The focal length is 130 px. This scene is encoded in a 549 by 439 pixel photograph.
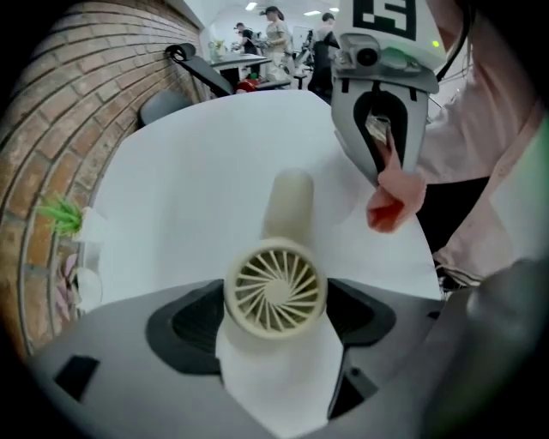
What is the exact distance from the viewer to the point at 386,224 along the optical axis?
0.096 meters

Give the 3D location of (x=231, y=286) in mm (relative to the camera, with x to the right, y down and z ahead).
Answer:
(-25, 39, 66)

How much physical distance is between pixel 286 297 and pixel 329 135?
0.233 meters

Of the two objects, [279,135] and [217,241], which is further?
[279,135]

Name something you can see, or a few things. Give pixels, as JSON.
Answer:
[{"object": "handle", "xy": [289, 205]}]

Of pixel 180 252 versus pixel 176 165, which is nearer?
pixel 180 252

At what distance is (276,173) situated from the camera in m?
0.153

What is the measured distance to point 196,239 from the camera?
0.400 ft

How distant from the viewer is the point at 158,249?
115 millimetres

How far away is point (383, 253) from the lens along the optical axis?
4.65 inches

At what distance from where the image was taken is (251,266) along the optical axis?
0.231 ft

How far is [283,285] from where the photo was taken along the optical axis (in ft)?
0.221

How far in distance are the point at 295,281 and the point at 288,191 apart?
0.099 meters

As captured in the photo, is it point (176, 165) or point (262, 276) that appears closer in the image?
point (262, 276)

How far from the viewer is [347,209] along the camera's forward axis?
5.35 inches

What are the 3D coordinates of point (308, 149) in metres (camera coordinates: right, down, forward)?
(0.047, -0.098, 0.169)

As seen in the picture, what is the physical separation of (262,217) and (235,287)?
78 millimetres

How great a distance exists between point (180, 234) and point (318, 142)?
0.223 m
